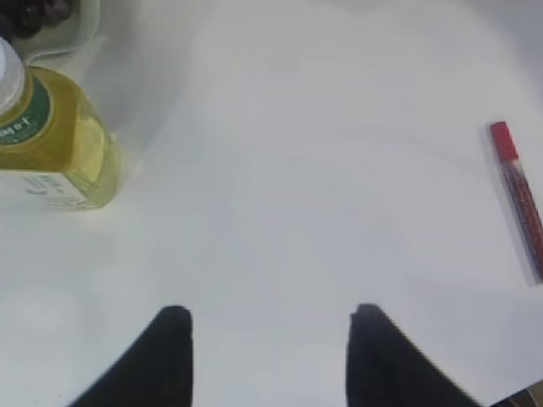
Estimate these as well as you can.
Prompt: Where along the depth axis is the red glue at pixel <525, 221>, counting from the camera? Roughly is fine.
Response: Approximately 47 cm

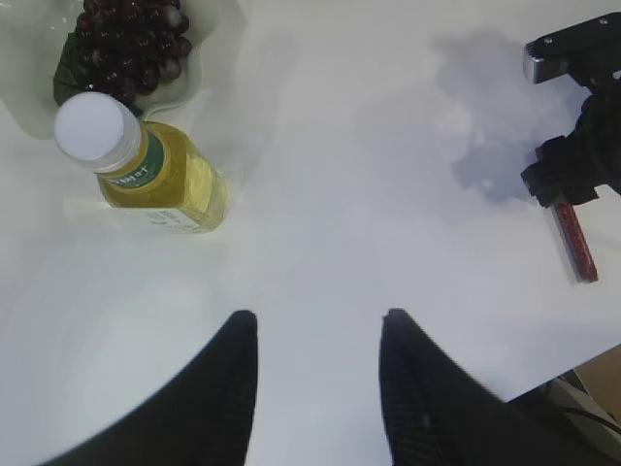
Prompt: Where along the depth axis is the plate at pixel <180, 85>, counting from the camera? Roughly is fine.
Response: Approximately 45 cm

